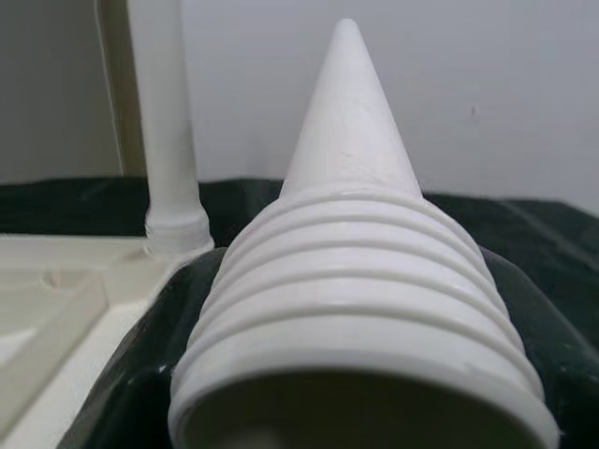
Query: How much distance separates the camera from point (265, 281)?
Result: Approximately 6.0 centimeters.
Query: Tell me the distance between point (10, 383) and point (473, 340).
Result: About 23.0 centimeters apart.
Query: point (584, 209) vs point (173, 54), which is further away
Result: I think point (584, 209).
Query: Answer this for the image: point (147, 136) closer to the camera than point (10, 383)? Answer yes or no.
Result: no
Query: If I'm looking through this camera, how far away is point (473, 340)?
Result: Somewhere near 5.6 centimeters.
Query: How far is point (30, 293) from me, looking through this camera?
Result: The depth is 26.6 centimeters.
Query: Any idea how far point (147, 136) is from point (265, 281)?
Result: Straight line: 25.9 centimeters.
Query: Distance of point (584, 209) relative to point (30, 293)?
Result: That's roughly 65.1 centimeters.
